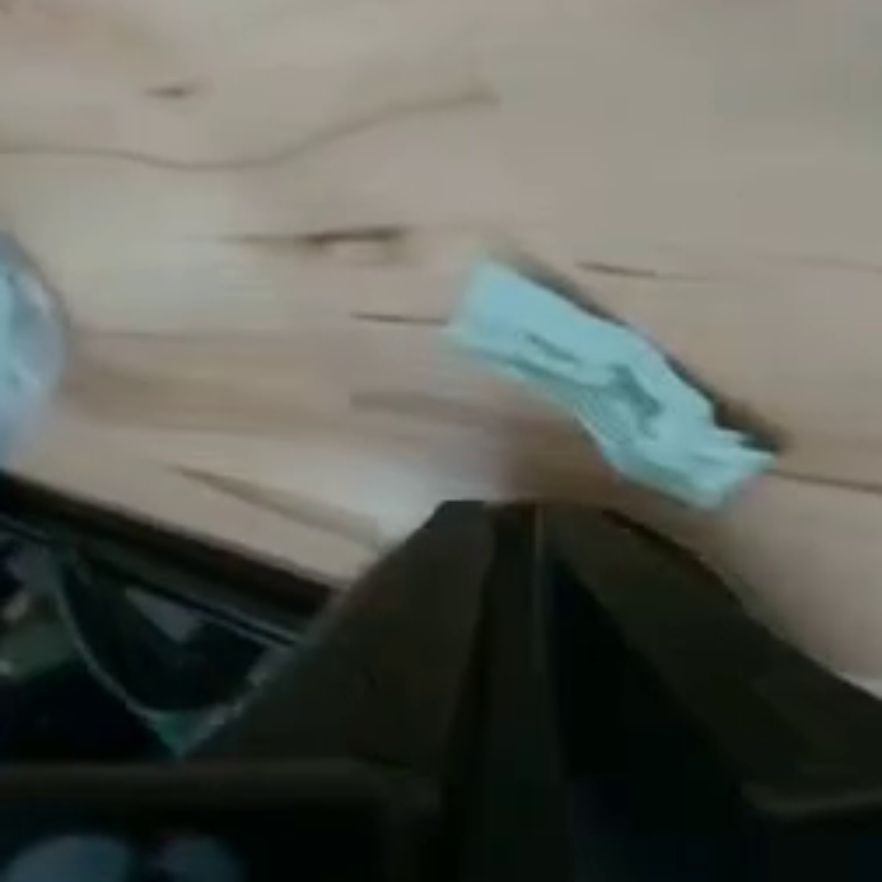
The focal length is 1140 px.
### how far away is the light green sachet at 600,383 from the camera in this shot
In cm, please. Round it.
19 centimetres

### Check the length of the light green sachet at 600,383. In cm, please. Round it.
6 centimetres

